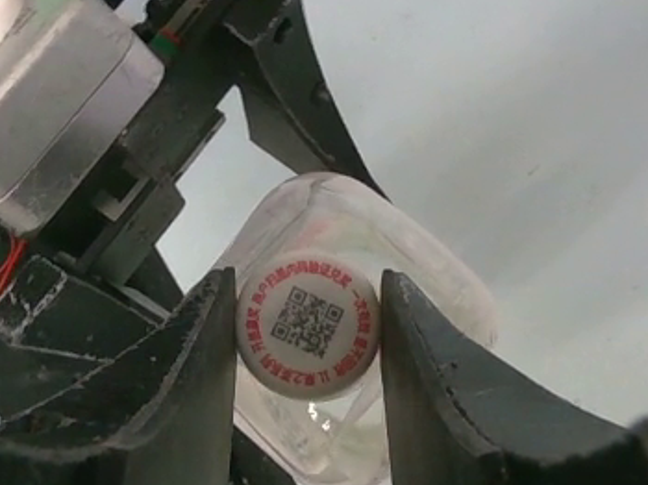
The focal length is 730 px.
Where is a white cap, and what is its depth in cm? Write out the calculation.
Position in the image: (310, 319)
Endpoints: (308, 252), (308, 398)
Apparent size = 398 − 252 = 146 px
True size ≈ 2.8 cm
Depth = focal length × true size / apparent size = 730 × 2.8 / 146 = 14.0 cm
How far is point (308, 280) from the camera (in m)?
0.143
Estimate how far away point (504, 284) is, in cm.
44.6
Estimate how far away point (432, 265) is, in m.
0.207
